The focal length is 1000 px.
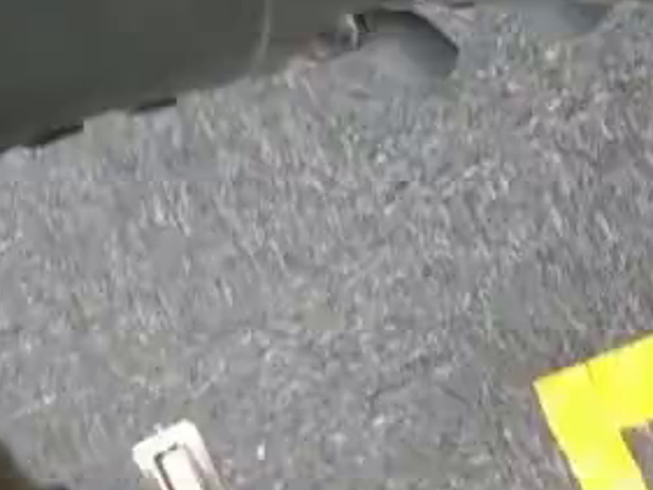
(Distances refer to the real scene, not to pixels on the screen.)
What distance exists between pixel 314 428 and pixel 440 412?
5.62 inches

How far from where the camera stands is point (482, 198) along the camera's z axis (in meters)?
0.786

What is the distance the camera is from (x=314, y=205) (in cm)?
89.6

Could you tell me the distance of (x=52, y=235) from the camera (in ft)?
3.697

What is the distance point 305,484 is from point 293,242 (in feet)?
0.748

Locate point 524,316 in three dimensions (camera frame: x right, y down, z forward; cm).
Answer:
(15.4, 5.7, 77.7)

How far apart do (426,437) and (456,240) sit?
17.7 cm

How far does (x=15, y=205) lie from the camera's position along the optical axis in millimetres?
1157

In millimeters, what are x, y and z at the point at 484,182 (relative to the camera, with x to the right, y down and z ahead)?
(123, -49, 781)

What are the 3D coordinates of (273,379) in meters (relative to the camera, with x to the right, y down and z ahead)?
(-0.045, 0.125, 0.963)

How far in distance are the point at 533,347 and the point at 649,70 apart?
0.774ft

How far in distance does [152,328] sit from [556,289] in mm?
455

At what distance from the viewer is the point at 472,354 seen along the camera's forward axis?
81.4cm

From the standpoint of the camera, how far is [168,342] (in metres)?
1.044

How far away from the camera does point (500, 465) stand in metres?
0.815

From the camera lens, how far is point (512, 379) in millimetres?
794

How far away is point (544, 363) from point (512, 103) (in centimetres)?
20.4

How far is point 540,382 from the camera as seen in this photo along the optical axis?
2.550 feet
